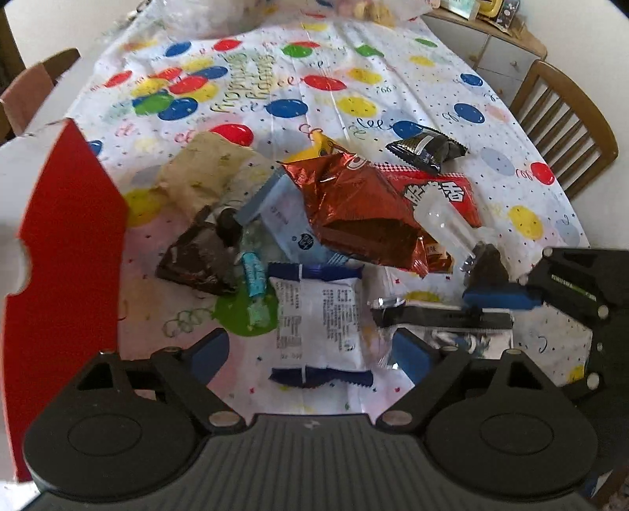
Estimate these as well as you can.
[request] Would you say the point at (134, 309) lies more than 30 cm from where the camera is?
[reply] no
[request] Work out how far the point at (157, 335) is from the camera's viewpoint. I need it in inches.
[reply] 7.0
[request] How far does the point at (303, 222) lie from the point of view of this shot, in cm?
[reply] 20.5
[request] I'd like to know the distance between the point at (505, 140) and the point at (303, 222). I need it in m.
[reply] 0.310
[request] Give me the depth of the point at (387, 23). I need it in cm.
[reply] 43.6
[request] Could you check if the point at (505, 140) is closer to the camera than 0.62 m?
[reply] yes
